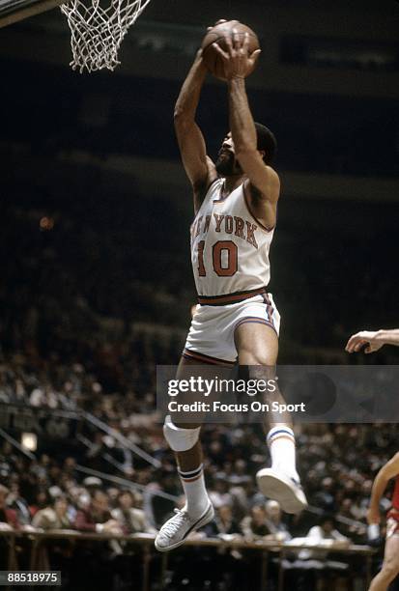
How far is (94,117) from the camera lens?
58.3 feet

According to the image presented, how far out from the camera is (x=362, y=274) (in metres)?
16.6

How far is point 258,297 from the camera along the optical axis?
5273 mm

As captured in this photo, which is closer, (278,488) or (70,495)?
(278,488)

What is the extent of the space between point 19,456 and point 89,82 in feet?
27.2

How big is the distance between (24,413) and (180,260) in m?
5.03

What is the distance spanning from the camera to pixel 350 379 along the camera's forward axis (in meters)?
13.4

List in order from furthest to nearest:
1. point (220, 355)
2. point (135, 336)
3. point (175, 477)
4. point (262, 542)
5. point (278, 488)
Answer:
point (135, 336), point (175, 477), point (262, 542), point (220, 355), point (278, 488)

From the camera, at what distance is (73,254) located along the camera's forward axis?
16781mm

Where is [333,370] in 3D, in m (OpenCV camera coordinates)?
(2.17, 1.21, 15.20)

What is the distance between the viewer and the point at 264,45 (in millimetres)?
17391

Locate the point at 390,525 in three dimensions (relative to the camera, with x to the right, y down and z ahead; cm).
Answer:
(140, 168, 687)

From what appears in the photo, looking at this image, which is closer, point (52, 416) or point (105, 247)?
point (52, 416)

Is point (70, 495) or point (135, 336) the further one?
point (135, 336)

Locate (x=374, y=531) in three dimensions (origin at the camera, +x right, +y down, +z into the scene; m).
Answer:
(1.98, 2.67, 10.64)

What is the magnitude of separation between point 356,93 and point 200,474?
12647 millimetres

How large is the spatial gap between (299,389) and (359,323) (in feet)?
9.63

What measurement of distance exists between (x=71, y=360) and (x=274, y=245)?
463cm

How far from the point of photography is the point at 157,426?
13766 mm

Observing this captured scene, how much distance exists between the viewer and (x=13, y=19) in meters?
5.70

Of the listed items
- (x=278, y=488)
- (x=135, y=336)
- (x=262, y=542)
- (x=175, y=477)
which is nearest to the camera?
(x=278, y=488)

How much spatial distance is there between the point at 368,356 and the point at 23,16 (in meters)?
11.1

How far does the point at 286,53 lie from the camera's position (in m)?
17.7
